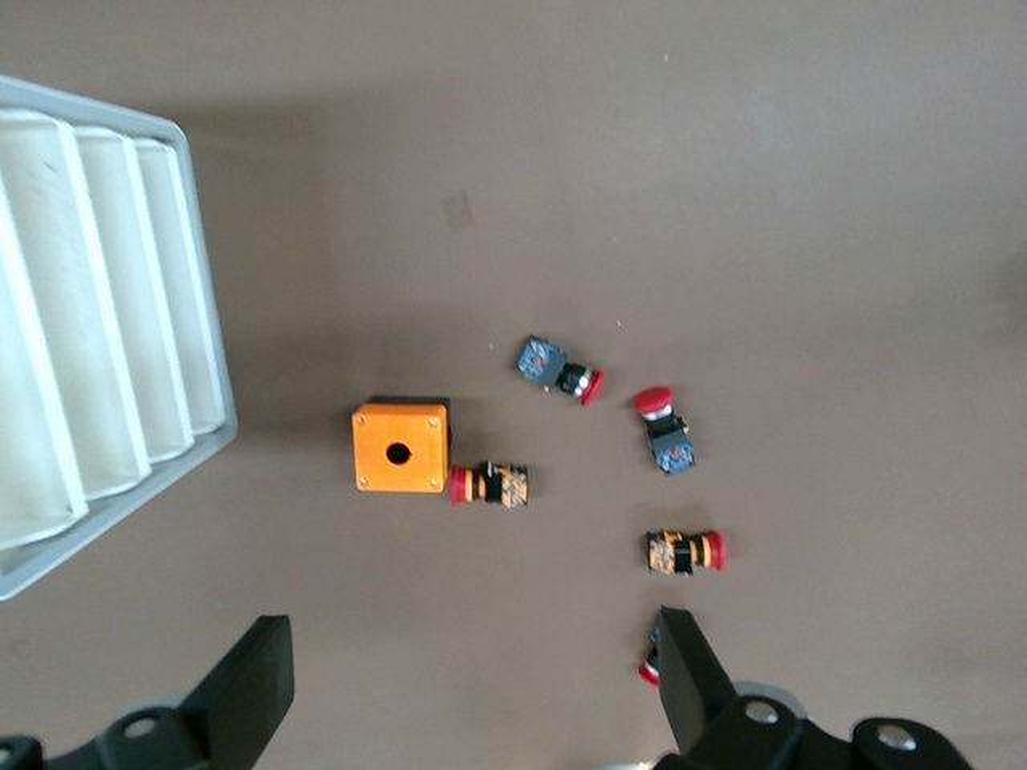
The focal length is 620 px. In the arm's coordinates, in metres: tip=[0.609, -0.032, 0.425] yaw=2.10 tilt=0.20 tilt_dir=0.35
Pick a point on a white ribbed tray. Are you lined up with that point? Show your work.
White ribbed tray: pixel (97, 337)
Where the gripper would land: (523, 329)
Gap right in the image ≈ -0.298 m
Gap up in the image ≈ 0.026 m
Image right, in the arm's axes = (cos(yaw), sin(yaw)) = (cos(2.10), sin(2.10)) = (-0.505, 0.863)
Image up, in the arm's axes = (-sin(yaw), cos(yaw)) = (-0.863, -0.505)
Move = gap right × image right + gap up × image up = -0.298 × (-0.505, 0.863) + 0.026 × (-0.863, -0.505) = (0.128, -0.270) m
Target = tip + move = (0.609, -0.032) + (0.128, -0.270) = (0.737, -0.302) m
Distance to move = √(0.128² + (-0.270)²) = 0.299 m
Lined up (within 0.02 m)? 0.299 ≥ 0.02, so no
